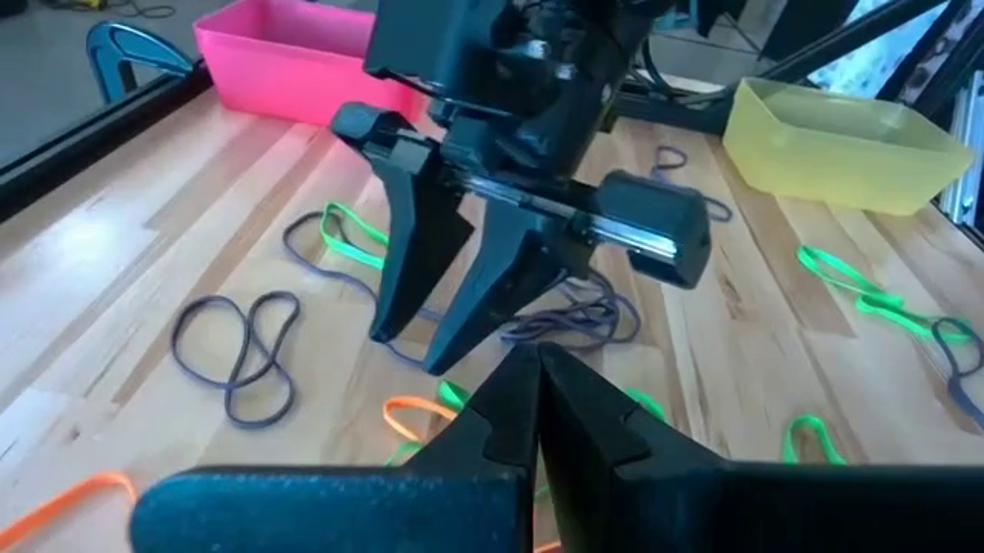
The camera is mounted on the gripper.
1. If the left and right halves of the photo were swapped, would the part of the pink basket seen at column 282, row 46 end up in the right half?
Yes.
2. As a diptych made by cutting this image in two, which panel shows the part of the yellow basket seen at column 824, row 146, right or left?
Right.
3. If the right half of the photo were blacked out, could you still see the part of the yellow basket seen at column 824, row 146?
No.
